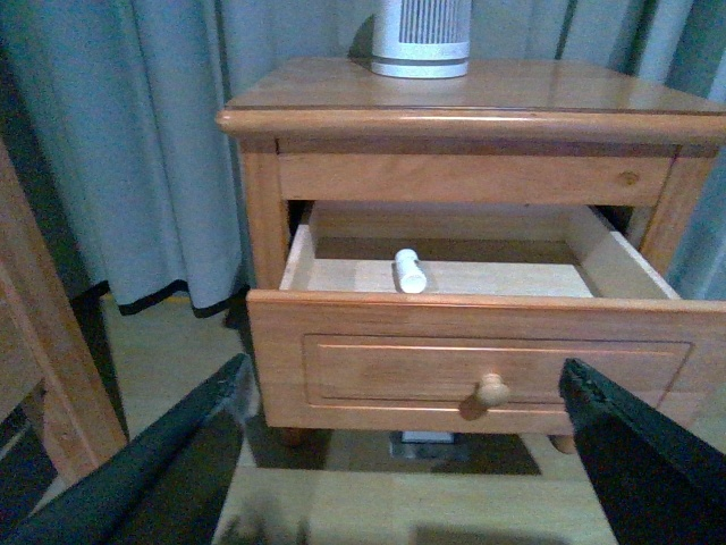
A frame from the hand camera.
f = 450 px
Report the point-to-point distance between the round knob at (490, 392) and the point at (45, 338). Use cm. 42.6 cm
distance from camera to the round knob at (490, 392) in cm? 38.8 cm
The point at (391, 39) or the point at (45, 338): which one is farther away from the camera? The point at (391, 39)
